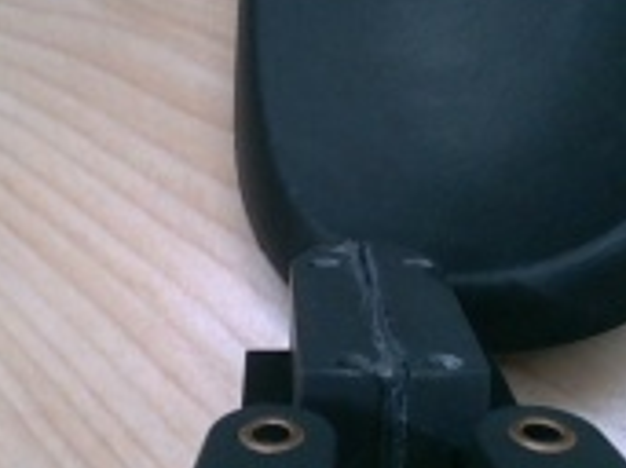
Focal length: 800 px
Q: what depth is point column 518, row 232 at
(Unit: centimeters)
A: 10 centimeters
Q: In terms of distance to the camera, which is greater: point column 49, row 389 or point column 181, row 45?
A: point column 181, row 45
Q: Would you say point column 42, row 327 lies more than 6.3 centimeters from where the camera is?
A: yes
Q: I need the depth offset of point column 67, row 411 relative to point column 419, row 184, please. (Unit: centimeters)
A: 4 centimeters
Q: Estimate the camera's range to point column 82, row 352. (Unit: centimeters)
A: 15 centimeters
